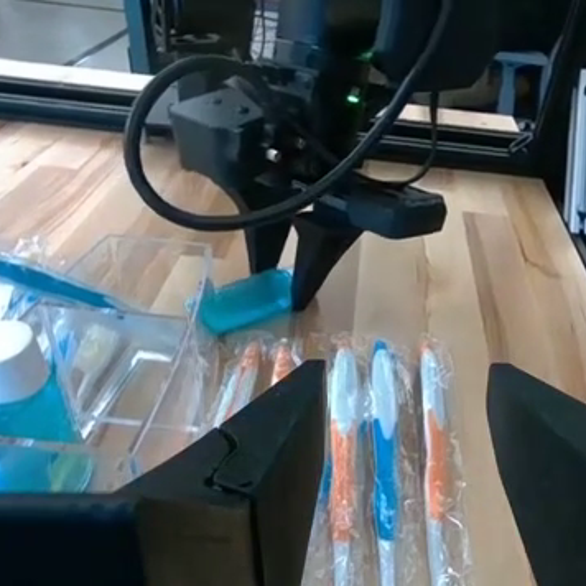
How much more must the gripper move forward for its fingers to be level with the bottle at pixel (247,302)? Answer in centimeters.
Answer:
21.9
What's the horizontal offset of the bottle at pixel (247,302) from the tool tip in this view? Answer in centimeters.
Answer:
8.0 to the left
